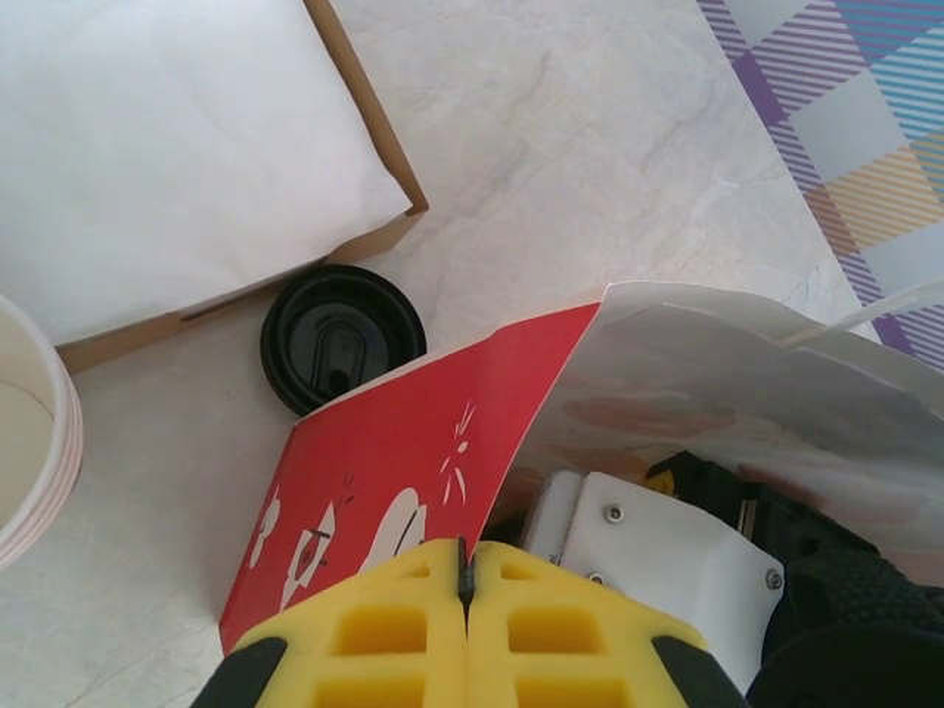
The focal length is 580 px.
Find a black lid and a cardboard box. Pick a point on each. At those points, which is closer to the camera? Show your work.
Black lid: pixel (339, 328), depth ~ 32.5 cm
Cardboard box: pixel (90, 353), depth ~ 26.4 cm
Comparison: 26.4 < 32.5
Closer: cardboard box
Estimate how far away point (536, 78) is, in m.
0.47
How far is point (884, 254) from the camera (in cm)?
64.9
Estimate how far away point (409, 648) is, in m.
0.07
